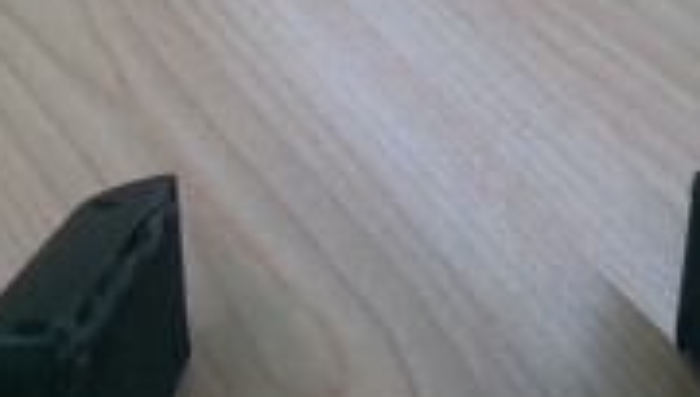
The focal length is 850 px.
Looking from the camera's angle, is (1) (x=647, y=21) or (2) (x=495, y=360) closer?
(2) (x=495, y=360)

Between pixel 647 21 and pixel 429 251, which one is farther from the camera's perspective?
pixel 647 21

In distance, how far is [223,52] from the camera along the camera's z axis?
131mm

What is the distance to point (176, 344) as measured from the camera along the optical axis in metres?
0.10

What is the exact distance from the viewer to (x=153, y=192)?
0.287 feet

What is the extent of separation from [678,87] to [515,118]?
0.088 ft

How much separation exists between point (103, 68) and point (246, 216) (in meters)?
0.04

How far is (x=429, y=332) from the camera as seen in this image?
10.9 cm

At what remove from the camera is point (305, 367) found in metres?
0.11

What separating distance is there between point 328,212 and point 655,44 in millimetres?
60

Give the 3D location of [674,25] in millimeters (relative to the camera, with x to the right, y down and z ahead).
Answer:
(53, -28, 135)

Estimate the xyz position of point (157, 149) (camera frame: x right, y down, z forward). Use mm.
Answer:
(-28, -7, 122)

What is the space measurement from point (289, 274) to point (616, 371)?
0.04 m

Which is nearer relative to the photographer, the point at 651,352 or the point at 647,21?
the point at 651,352

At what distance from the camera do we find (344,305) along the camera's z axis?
0.11 m

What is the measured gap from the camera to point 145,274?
79 mm

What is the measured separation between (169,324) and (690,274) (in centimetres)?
5.8

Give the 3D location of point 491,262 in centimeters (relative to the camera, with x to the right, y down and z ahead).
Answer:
(1.9, 0.9, 11.4)

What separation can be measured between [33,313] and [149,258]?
15 mm

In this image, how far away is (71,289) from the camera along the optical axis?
0.07 metres

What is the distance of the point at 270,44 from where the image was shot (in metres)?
0.13
